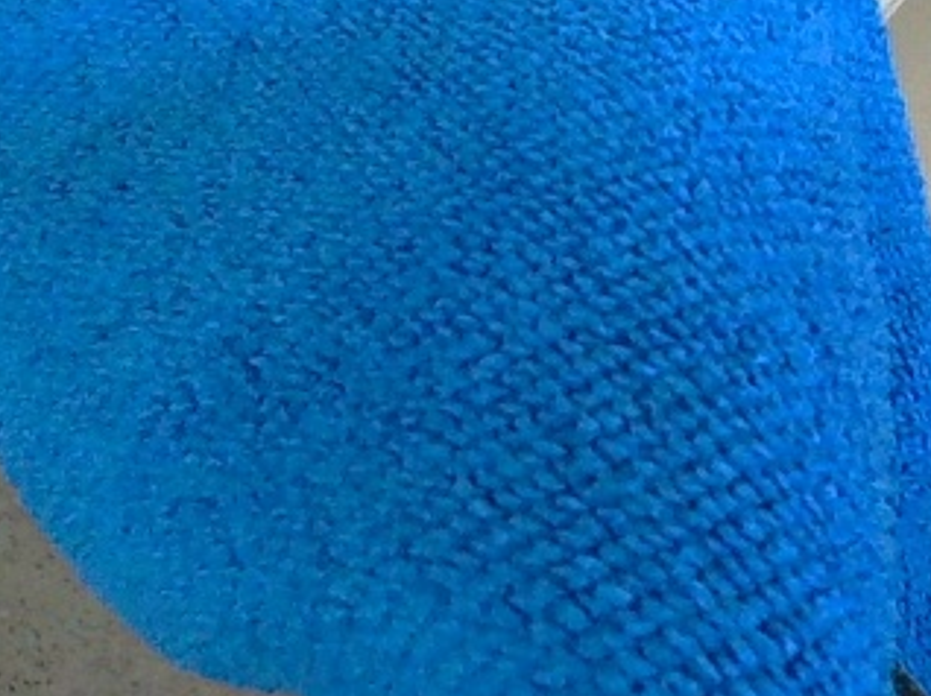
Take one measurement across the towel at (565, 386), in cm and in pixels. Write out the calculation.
True size ≈ 7.7 cm
Edges: (162, 651), (916, 157)
Size in the image = √((916 - 162)² + (651 - 157)²) = 901 px
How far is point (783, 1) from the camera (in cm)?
10.4
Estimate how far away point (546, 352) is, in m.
0.07
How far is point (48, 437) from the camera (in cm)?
8.9
